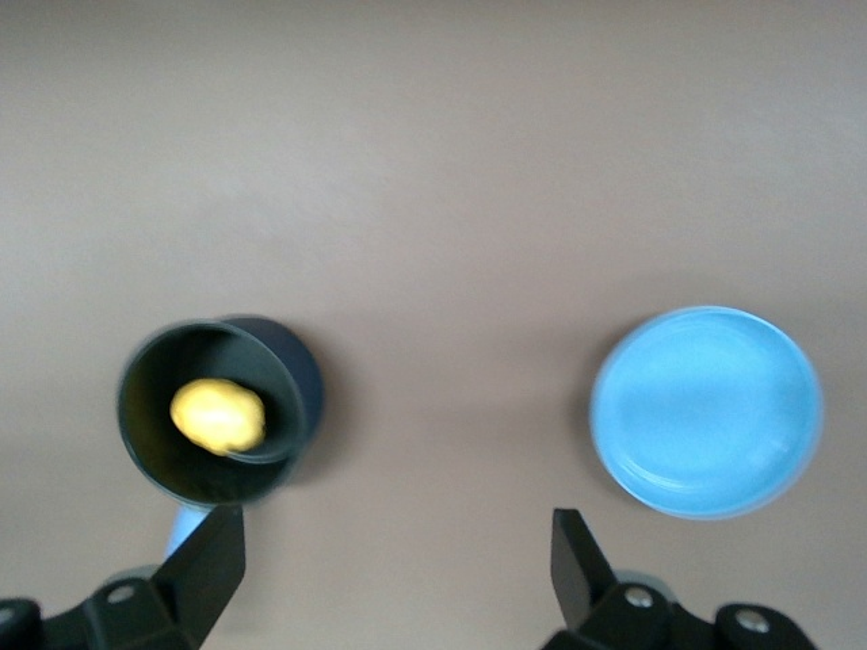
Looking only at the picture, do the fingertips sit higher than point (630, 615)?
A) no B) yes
B) yes
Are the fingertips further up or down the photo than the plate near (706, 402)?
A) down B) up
A) down
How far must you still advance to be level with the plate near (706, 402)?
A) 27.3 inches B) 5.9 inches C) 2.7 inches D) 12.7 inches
D) 12.7 inches
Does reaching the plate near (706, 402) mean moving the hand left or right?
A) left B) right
B) right
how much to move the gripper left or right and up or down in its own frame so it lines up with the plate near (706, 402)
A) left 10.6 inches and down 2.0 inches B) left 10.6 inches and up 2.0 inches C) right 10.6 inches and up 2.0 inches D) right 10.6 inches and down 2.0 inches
D) right 10.6 inches and down 2.0 inches
